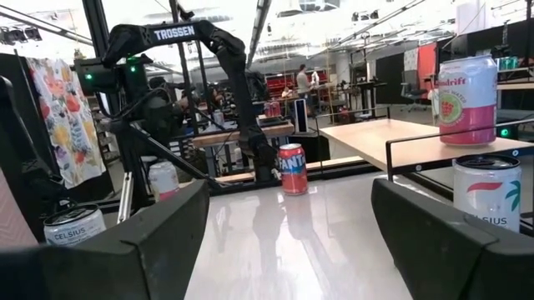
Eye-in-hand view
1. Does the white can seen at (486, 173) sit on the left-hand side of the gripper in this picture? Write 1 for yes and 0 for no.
0
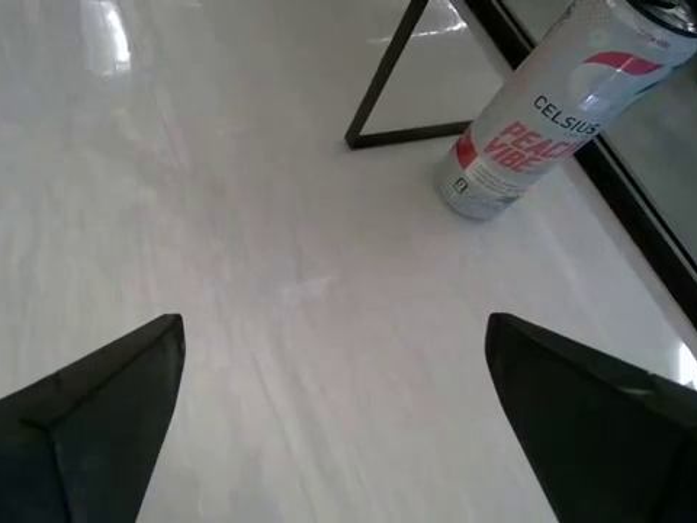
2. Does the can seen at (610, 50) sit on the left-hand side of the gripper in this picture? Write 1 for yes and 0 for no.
0
